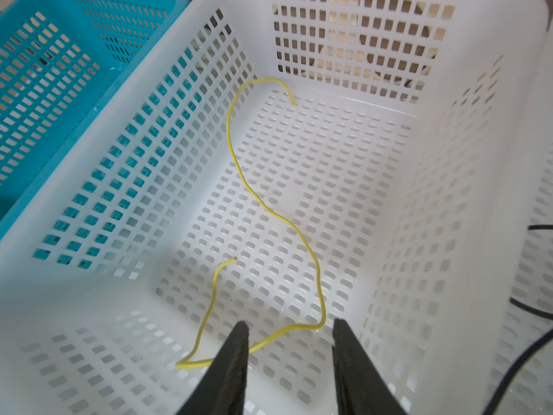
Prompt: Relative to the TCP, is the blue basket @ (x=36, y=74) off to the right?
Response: No.

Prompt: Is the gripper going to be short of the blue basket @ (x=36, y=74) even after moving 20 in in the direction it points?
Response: No.

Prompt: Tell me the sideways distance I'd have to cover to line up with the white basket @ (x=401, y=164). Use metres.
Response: Right: 0.109 m.

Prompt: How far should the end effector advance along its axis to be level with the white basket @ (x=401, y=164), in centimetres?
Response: Roughly 15.2 cm.

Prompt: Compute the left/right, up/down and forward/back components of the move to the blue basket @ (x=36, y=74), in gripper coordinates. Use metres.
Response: Left: 0.333 m, up: 0.088 m, forward: 0.287 m.

